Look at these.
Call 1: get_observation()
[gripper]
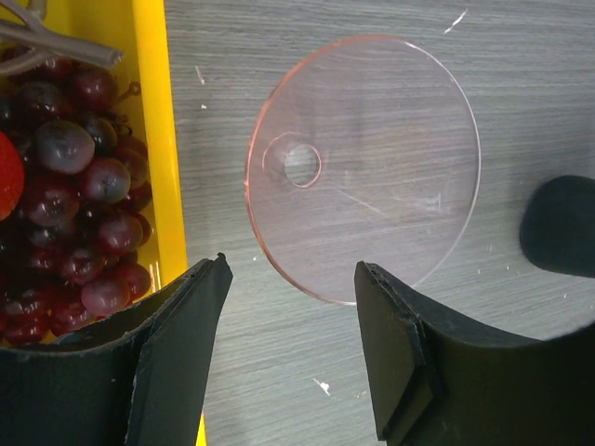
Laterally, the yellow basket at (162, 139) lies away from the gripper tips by five centimetres left.
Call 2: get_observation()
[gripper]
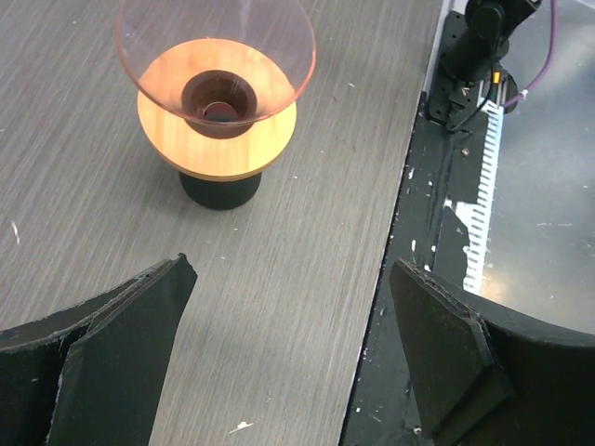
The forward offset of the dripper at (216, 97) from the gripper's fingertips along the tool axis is nineteen centimetres.
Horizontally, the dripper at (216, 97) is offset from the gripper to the left.
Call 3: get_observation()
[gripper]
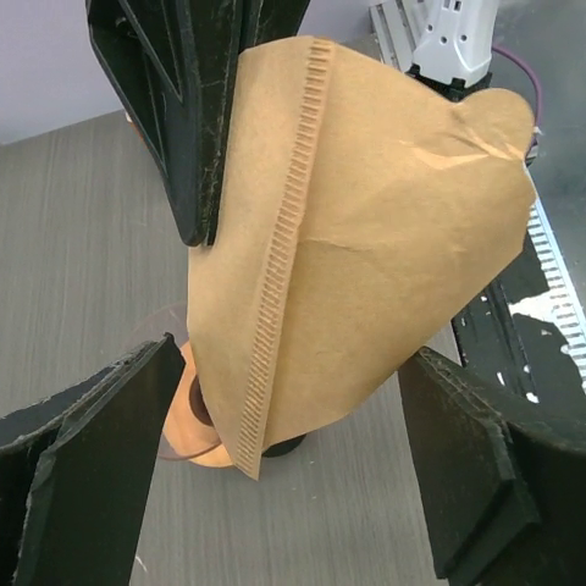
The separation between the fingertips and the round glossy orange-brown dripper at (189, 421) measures twenty-eight centimetres.
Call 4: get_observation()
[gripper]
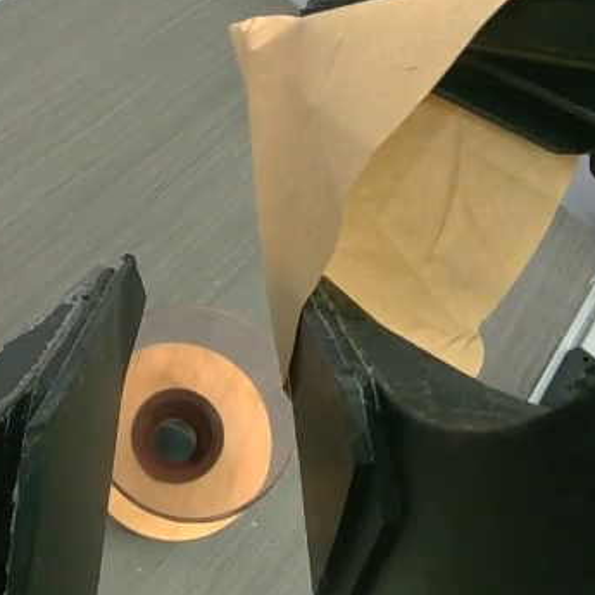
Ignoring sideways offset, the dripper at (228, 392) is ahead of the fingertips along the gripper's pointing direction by eleven centimetres.
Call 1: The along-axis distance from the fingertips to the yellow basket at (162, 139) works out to five centimetres.
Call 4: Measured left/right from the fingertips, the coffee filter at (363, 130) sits three centimetres right.
